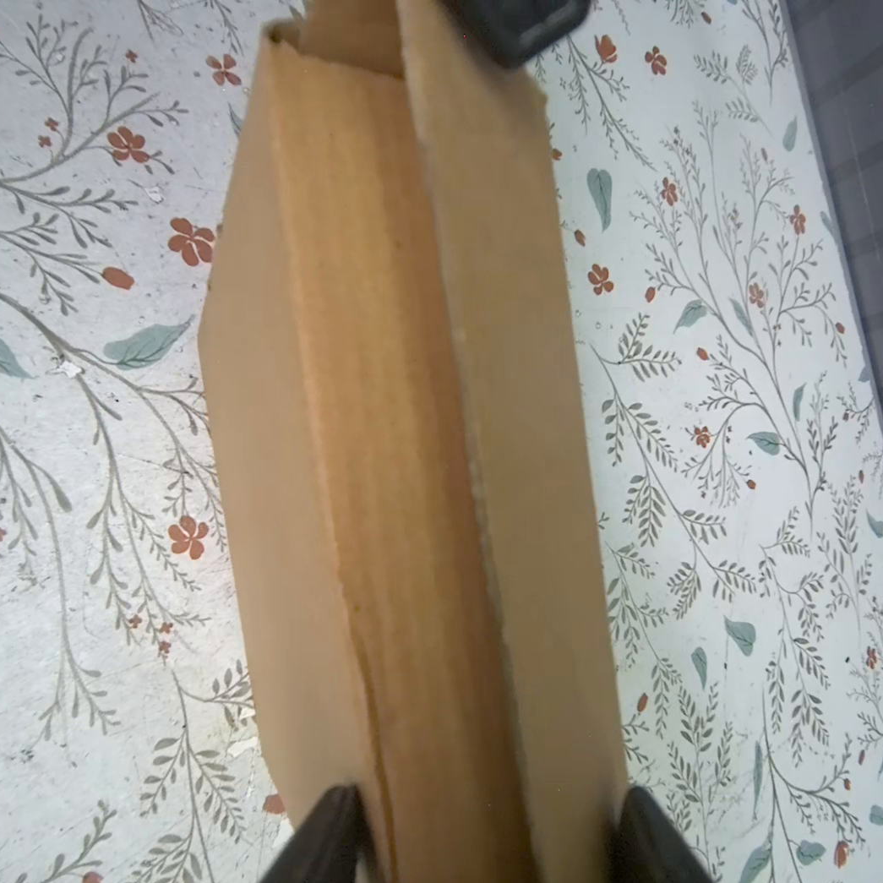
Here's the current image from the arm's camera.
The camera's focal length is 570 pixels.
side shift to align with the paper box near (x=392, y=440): 1.2 cm to the left.
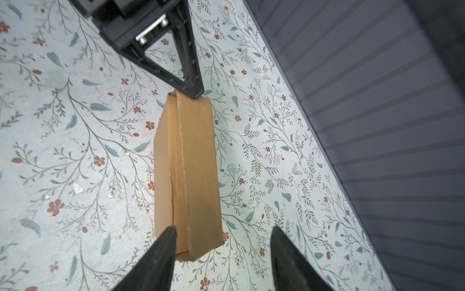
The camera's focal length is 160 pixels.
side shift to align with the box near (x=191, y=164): 2.8 cm to the left.
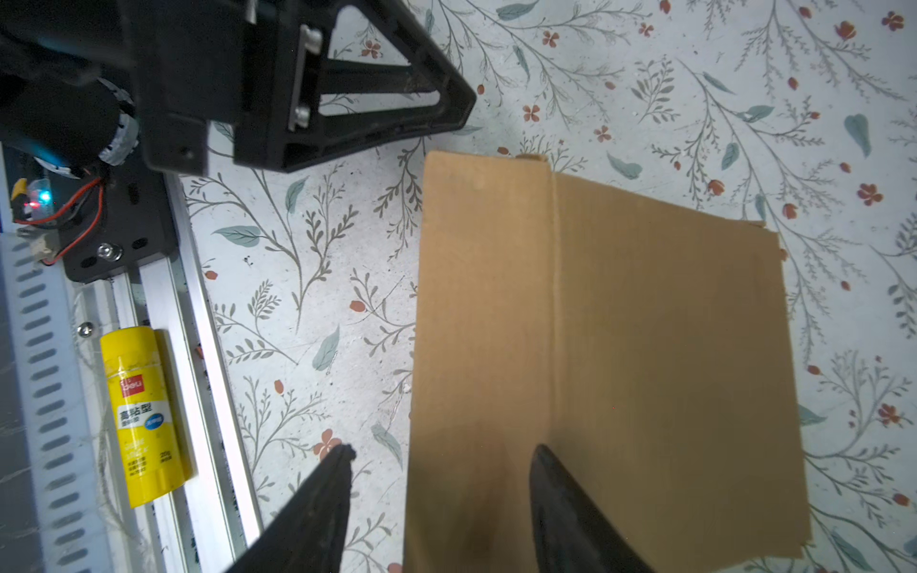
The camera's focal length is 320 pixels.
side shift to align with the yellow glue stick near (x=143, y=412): 17.5 cm to the left.
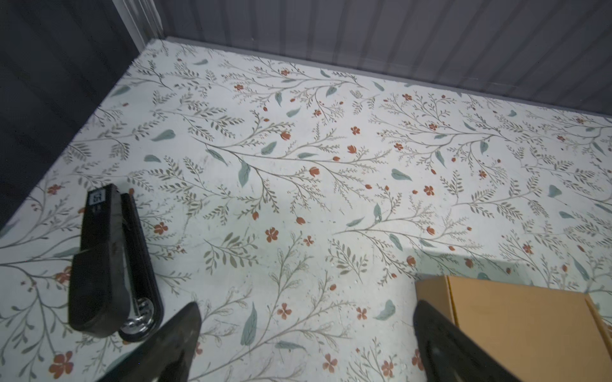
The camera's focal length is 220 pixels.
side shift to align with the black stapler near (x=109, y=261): 16.0 cm to the left.
